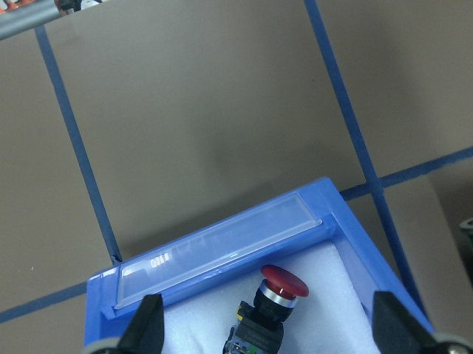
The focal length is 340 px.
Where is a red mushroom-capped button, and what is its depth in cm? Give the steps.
Location: (281, 280)
Endpoints: (261, 269), (305, 296)
Size in the image = sqrt((305 - 261)^2 + (296 - 269)^2) = 52 px
Real size: about 3.7 cm
Depth = focal length * real size / size in the image = 340 * 3.7 / 52 = 24.2 cm
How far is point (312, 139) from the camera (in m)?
0.306
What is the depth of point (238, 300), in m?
0.294
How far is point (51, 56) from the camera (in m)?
0.315
